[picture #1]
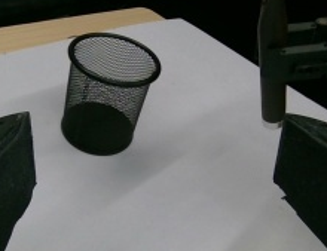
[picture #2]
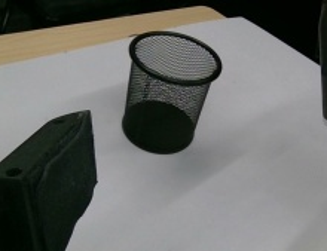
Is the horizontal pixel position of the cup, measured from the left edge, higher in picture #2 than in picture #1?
yes
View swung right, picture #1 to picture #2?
no
